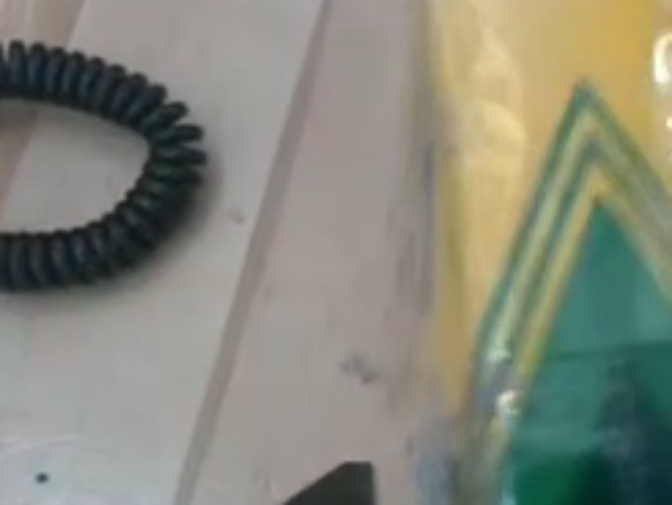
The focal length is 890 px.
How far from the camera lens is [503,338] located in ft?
0.251

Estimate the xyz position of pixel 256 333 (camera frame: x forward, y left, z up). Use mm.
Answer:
(158, 13, -14)

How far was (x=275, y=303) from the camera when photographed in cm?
15.9

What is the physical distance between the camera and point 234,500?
0.147 m

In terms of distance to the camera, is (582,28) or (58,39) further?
(58,39)

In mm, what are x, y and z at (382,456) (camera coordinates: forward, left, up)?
(148, -8, -34)

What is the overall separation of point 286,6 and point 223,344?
0.225 feet

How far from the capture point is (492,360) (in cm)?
7.6

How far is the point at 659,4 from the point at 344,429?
0.089m

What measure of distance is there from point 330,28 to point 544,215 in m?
0.109

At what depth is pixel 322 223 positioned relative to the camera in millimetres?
164

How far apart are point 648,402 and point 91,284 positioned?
113 mm

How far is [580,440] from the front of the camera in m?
0.072

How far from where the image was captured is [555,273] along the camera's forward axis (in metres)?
0.078

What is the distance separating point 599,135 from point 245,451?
90 mm

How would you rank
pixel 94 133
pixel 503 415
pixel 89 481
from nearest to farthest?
pixel 503 415
pixel 89 481
pixel 94 133

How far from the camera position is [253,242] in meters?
0.164

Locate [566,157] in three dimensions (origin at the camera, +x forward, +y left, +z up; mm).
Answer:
(82, -22, 9)

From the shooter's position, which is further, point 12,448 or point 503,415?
point 12,448

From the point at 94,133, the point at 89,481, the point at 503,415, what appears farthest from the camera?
the point at 94,133

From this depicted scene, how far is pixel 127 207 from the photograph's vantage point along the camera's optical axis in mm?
158

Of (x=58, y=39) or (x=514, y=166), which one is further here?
(x=58, y=39)

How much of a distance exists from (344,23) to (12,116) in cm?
6.3
